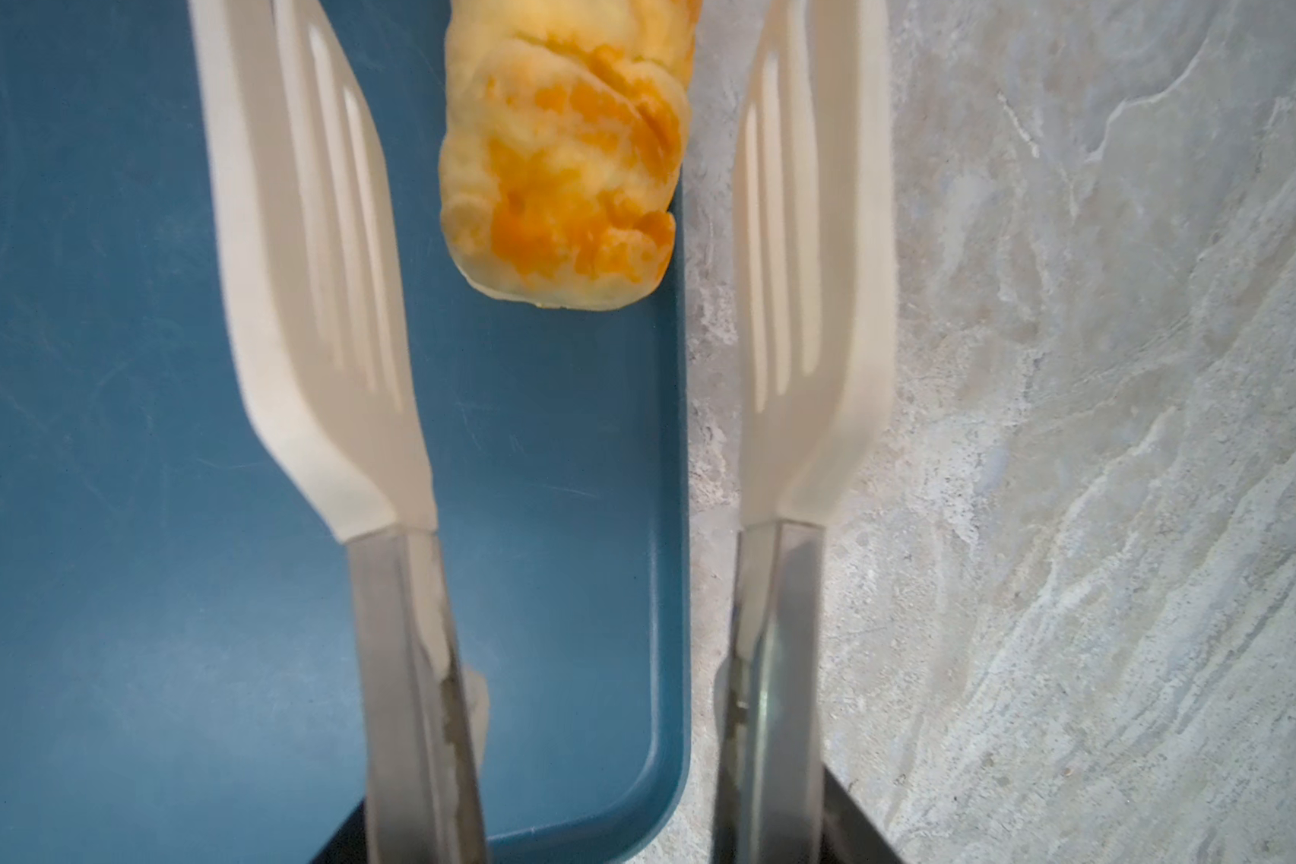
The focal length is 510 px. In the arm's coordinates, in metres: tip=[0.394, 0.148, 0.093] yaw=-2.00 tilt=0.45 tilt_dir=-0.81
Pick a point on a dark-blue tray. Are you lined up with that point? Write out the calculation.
Dark-blue tray: at (128, 682)
Going straight down, the gripper lands at: (550, 601)
Gap right in the picture ~ -0.117 m
Gap up in the picture ~ -0.013 m
Picture right, in the arm's axes = (cos(yaw), sin(yaw)) = (cos(-2.00), sin(-2.00)) = (-0.416, -0.909)
Picture up, in the arm's axes = (-sin(yaw), cos(yaw)) = (0.909, -0.416)
Move = gap right * picture right + gap up * picture up = -0.117 * (-0.416, -0.909) + (-0.013) * (0.909, -0.416) = (0.037, 0.112) m
Target = tip + move = (0.394, 0.148) + (0.037, 0.112) = (0.431, 0.260) m
Distance to move = sqrt(0.037**2 + 0.112**2) = 0.118 m
Lined up (within 0.02 m)? 0.118 >= 0.02, so no
